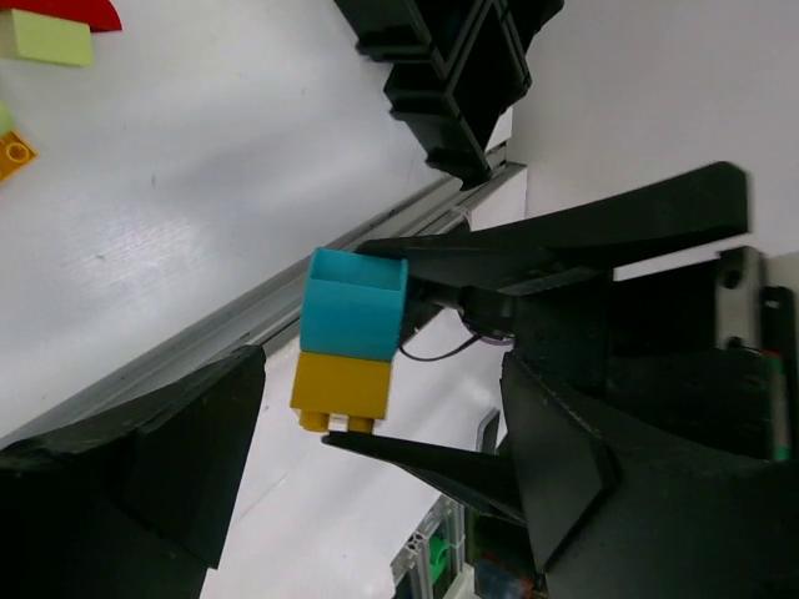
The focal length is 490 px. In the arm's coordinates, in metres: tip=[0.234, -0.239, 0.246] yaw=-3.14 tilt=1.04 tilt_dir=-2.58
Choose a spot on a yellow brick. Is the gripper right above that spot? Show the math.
Yellow brick: at (333, 386)
Where the gripper would land: (334, 341)
Offset right in the image ≈ -0.003 m
Offset up in the image ≈ -0.015 m
Image right, in the arm's axes = (cos(yaw), sin(yaw)) = (cos(-3.14), sin(-3.14)) = (-1.000, -0.002)
Image up, in the arm's axes = (-sin(yaw), cos(yaw)) = (0.002, -1.000)
Move = offset right × image right + offset up × image up = -0.003 × (-1.000, -0.002) + (-0.015) × (0.002, -1.000) = (0.003, 0.015) m
New position = tip + move = (0.234, -0.239) + (0.003, 0.015) = (0.237, -0.224) m
Distance to move = √(0.003² + 0.015²) = 0.015 m
Lined up (within 0.02 m)? 0.015 < 0.02, so yes
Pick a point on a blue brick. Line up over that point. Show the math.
Blue brick: at (353, 305)
Where the gripper would land: (334, 341)
Offset right in the image ≈ 0.006 m
Offset up in the image ≈ 0.012 m
Image right, in the arm's axes = (cos(yaw), sin(yaw)) = (cos(-3.14), sin(-3.14)) = (-1.000, -0.002)
Image up, in the arm's axes = (-sin(yaw), cos(yaw)) = (0.002, -1.000)
Move = offset right × image right + offset up × image up = 0.006 × (-1.000, -0.002) + 0.012 × (0.002, -1.000) = (-0.006, -0.012) m
New position = tip + move = (0.234, -0.239) + (-0.006, -0.012) = (0.228, -0.251) m
Distance to move = √((-0.006)² + (-0.012)²) = 0.013 m
Lined up already (within 0.02 m)? 0.013 < 0.02, so yes
